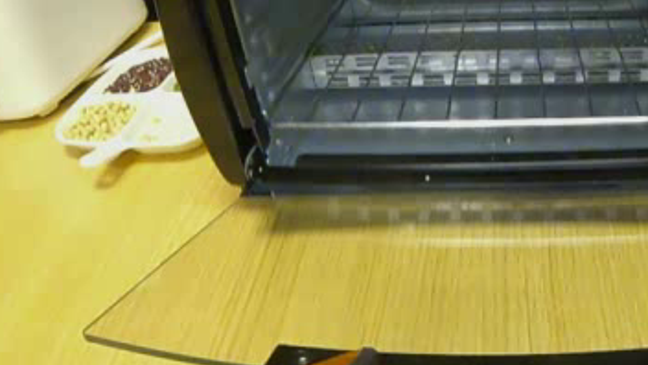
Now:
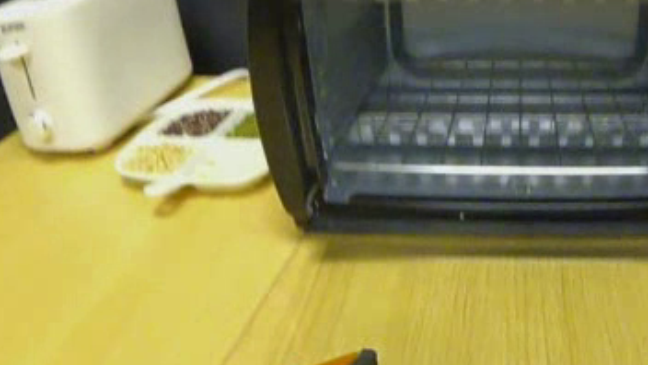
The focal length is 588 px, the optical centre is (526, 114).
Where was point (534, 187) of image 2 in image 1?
[516, 139]
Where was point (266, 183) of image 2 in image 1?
[202, 145]
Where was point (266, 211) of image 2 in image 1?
[208, 176]
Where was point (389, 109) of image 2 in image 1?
[345, 49]
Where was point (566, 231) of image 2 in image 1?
[552, 191]
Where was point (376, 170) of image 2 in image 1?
[330, 126]
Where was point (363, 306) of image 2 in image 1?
[317, 286]
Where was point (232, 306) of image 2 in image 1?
[172, 294]
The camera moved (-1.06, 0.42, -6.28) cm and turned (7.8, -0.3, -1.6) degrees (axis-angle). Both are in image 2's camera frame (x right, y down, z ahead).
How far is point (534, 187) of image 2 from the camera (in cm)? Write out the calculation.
Same point in image 1: (516, 139)
Lens distortion: too large to triangulate
Estimated depth: about 36.5 cm
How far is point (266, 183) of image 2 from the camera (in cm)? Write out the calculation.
Same point in image 1: (202, 145)
Lens distortion: too large to triangulate
Estimated depth: about 41.9 cm
